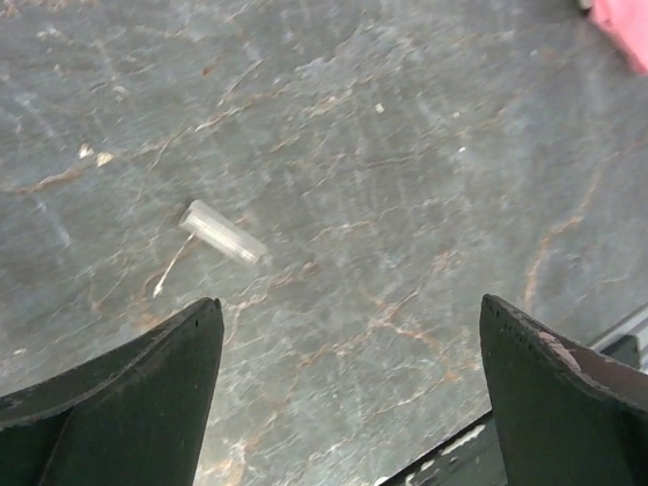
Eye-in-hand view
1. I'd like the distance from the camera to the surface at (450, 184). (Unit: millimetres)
342
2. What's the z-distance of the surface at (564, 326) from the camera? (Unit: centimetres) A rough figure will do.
43
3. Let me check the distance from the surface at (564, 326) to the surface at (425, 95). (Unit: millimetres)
245
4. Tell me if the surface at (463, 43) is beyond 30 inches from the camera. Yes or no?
no
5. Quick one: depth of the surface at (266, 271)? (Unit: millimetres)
258
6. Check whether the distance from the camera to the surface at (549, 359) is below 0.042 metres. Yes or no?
no
